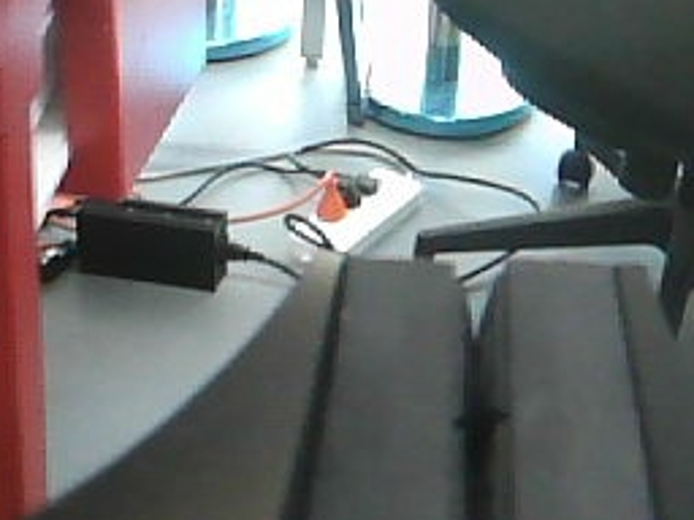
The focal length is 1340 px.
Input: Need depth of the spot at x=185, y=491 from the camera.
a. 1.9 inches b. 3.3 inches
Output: b.
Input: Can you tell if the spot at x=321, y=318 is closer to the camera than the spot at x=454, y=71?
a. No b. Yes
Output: b.
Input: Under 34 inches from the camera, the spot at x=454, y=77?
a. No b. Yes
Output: a.
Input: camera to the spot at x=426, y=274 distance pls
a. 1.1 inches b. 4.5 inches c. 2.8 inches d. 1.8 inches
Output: b.
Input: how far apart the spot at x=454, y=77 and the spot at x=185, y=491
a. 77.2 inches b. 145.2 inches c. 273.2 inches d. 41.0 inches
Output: a.
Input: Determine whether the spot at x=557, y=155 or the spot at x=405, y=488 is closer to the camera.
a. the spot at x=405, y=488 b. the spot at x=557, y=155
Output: a.
